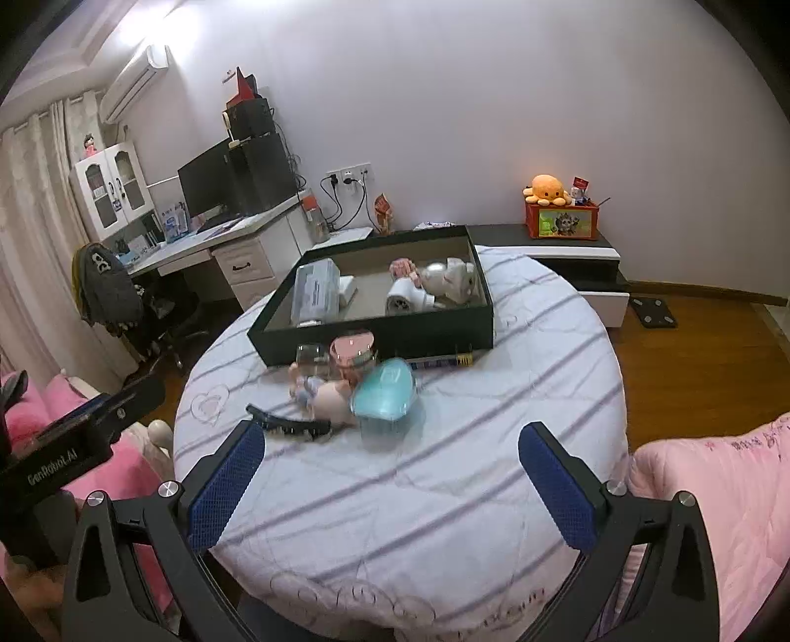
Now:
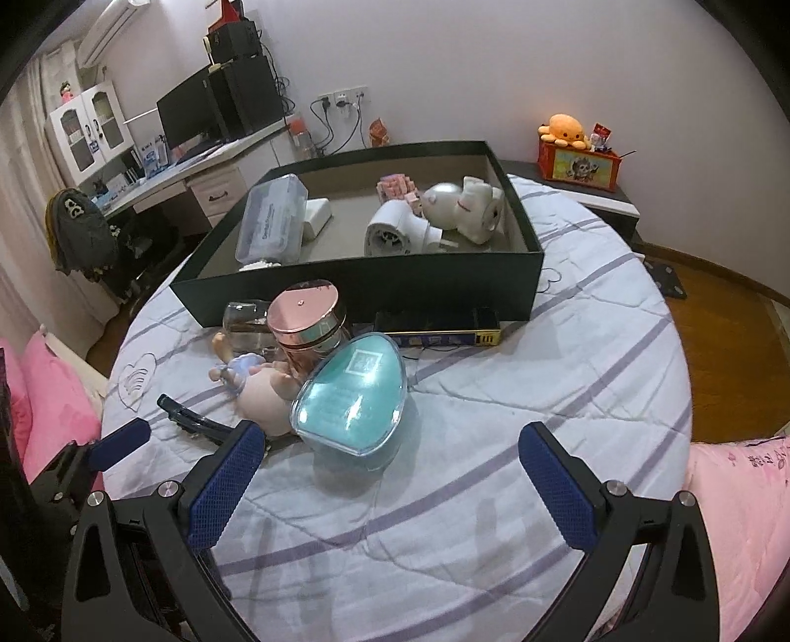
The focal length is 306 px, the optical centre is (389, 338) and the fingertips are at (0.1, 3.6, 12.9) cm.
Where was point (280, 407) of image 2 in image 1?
[342, 403]
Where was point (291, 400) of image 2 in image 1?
[349, 398]
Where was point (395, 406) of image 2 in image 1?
[410, 396]
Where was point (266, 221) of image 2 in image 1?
[314, 293]
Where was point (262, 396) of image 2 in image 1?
[330, 397]
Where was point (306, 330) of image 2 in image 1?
[356, 358]
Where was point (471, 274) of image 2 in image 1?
[453, 322]
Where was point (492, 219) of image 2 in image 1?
[468, 286]
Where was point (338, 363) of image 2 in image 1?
[375, 376]
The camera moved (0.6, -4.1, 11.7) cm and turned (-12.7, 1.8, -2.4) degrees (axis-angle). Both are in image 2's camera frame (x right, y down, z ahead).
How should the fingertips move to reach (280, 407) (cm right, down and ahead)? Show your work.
Match in image 1: (342, 403)
Lens distortion: small
With the camera's turn undone = (342, 403) rotated by (12.7, -1.8, 2.4) degrees = (332, 332)
Disparity in y = 332 - 407 = -75 px
Pixels from centre = 332 - 338 = -6 px
Depth = (focal length * move down - pixels from centre * move ahead) / disparity = (306 * (-4.1) - (-6) * 11.7) / (-75) = (-1254.6 - (-70.2)) / (-75) = -1184.4 / (-75) = 15.8 cm
Right of the camera ≈ -6.0 cm
Down from the camera ≈ 3.8 cm
Offset = (right, down, depth) - fingertips = (-6.0, 3.8, 15.8) - (0.1, 3.6, 12.9) = (-6.1, 0.2, 2.9) cm
If I closed now, would that point be between the fingertips? no
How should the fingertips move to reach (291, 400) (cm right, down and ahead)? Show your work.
Match in image 1: (349, 398)
Lens distortion: small
With the camera's turn undone = (349, 398) rotated by (12.7, -1.8, 2.4) degrees = (339, 328)
Disparity in y = 328 - 400 = -72 px
Pixels from centre = 328 - 338 = -10 px
Depth = (focal length * move down - pixels from centre * move ahead) / disparity = (306 * (-4.1) - (-10) * 11.7) / (-72) = (-1254.6 - (-117)) / (-72) = -1137.6 / (-72) = 15.8 cm
Right of the camera ≈ -5.3 cm
Down from the camera ≈ 3.3 cm
Offset = (right, down, depth) - fingertips = (-5.3, 3.3, 15.8) - (0.1, 3.6, 12.9) = (-5.4, -0.3, 2.9) cm
If I closed now, would that point be between the fingertips? no
